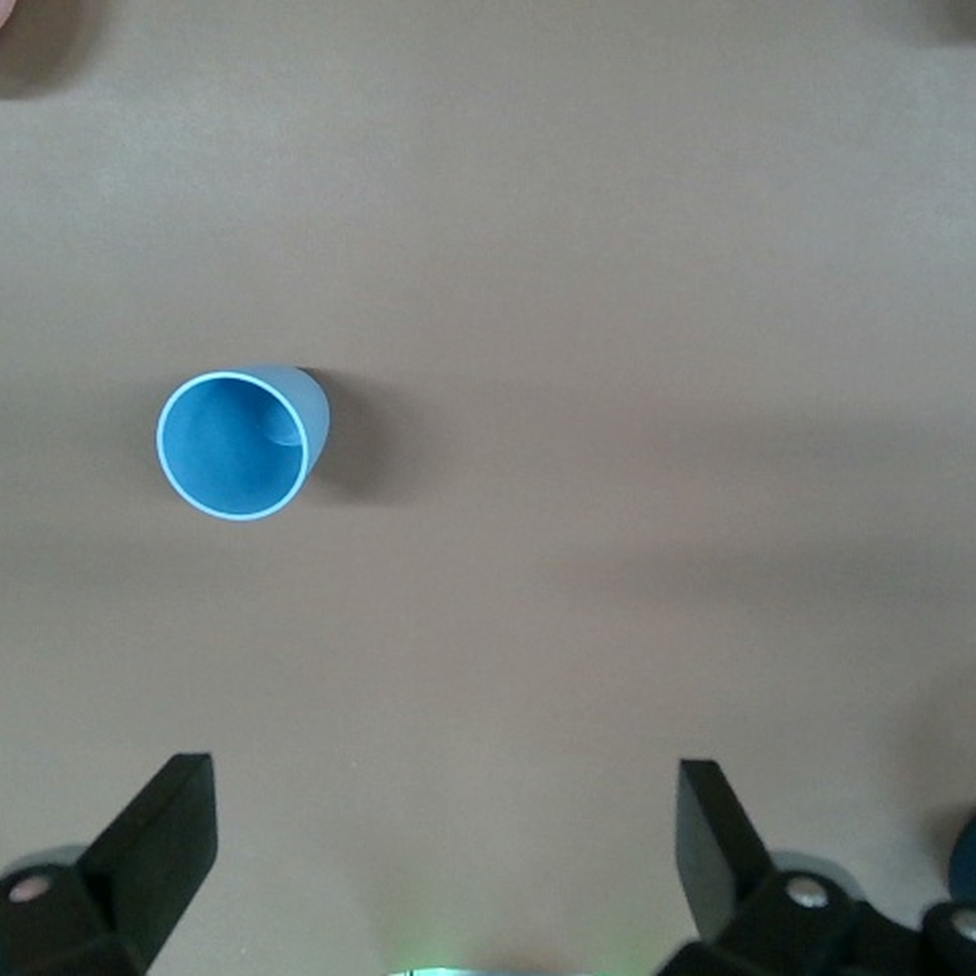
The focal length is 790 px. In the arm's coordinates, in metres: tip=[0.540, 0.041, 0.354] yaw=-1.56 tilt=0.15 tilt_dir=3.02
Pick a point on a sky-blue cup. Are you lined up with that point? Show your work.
Sky-blue cup: pixel (240, 432)
Where the gripper would land: (494, 438)
Error right in the picture ≈ -0.154 m
Error up in the picture ≈ 0.010 m
Picture right, in the arm's axes = (cos(yaw), sin(yaw)) = (cos(-1.56), sin(-1.56)) = (0.011, -1.000)
Picture up, in the arm's axes = (-sin(yaw), cos(yaw)) = (1.000, 0.011)
Move = error right * picture right + error up * picture up = -0.154 * (0.011, -1.000) + 0.010 * (1.000, 0.011) = (0.008, 0.154) m
Goal = tip + move = (0.540, 0.041) + (0.008, 0.154) = (0.548, 0.195) m
Distance to move = sqrt(0.008^2 + 0.154^2) = 0.154 m
Lined up (within 0.02 m)? 0.154 >= 0.02, so no
